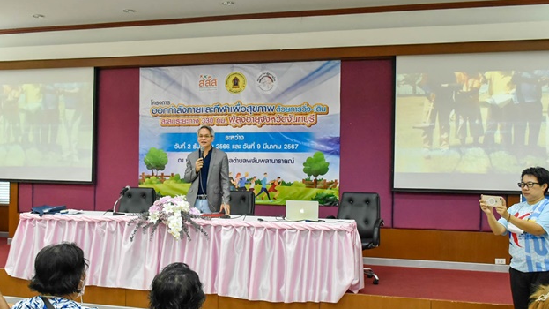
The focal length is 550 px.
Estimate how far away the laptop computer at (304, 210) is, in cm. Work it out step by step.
Edge pixels: (285, 210), (318, 211)
Real size ≈ 28.8 cm
Size in the image = sqrt((318 - 285)^2 + (211 - 210)^2) = 33 px
Depth = focal length * real size / size in the image = 550 * 28.8 / 33 = 480.0 cm
